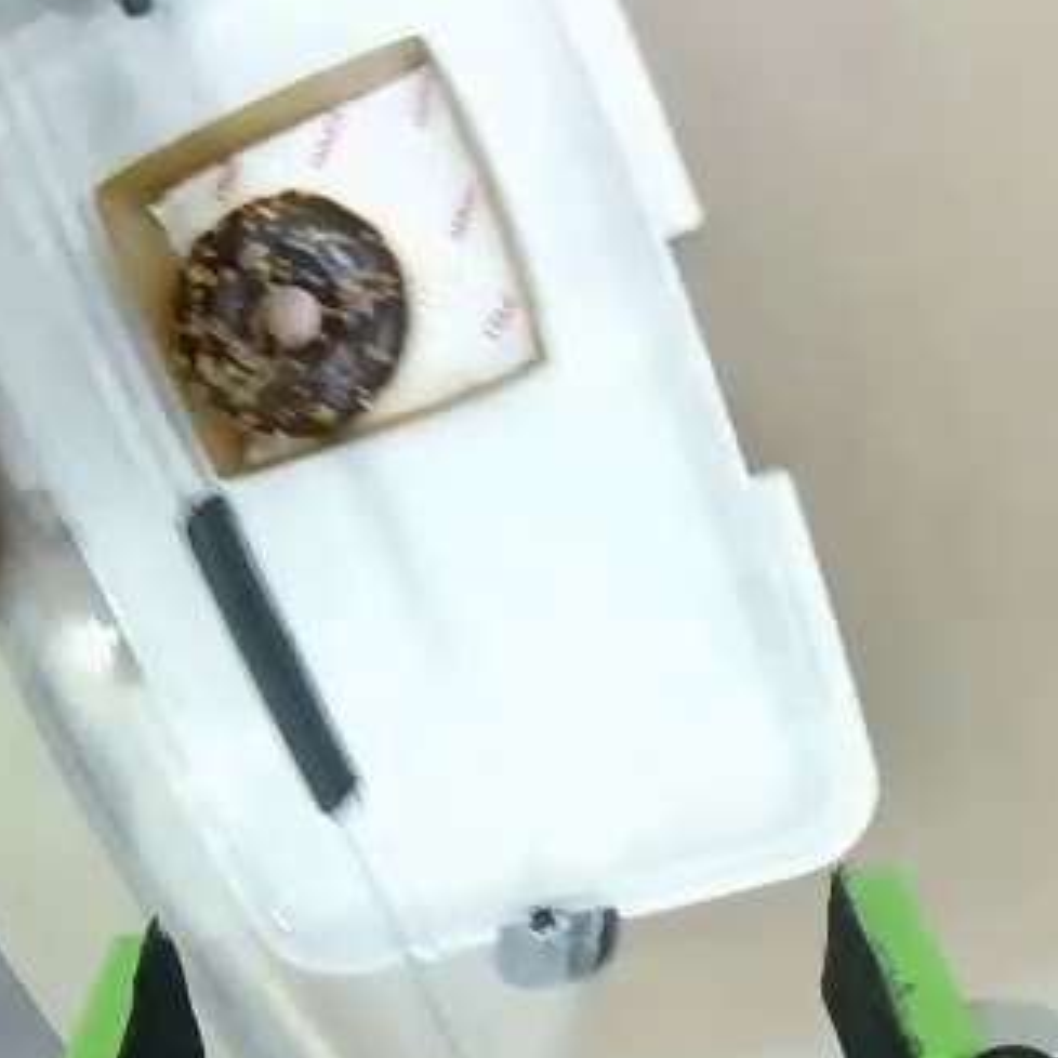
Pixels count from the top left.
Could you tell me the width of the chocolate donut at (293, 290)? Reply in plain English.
The physical width of the chocolate donut at (293, 290) comes out to 8.6 cm.
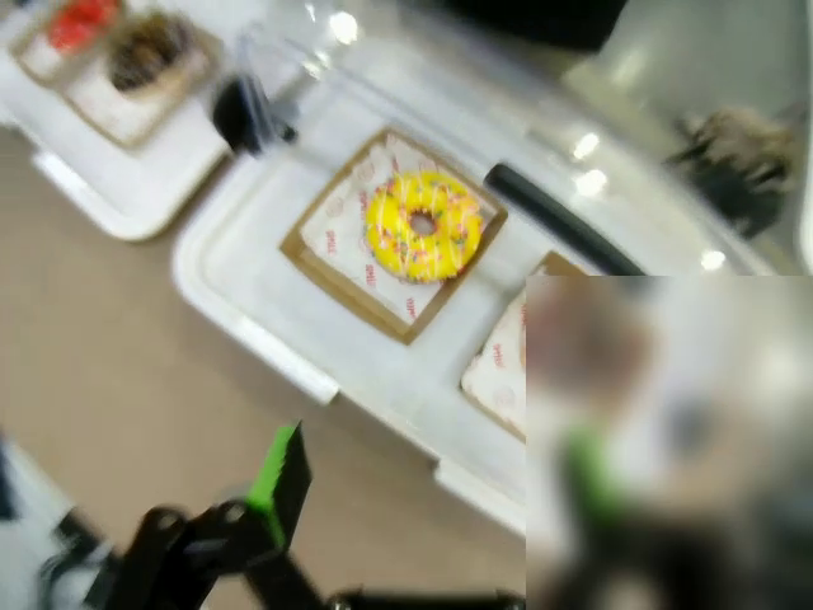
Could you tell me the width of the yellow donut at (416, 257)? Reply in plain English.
The physical width of the yellow donut at (416, 257) comes out to 9.2 cm.
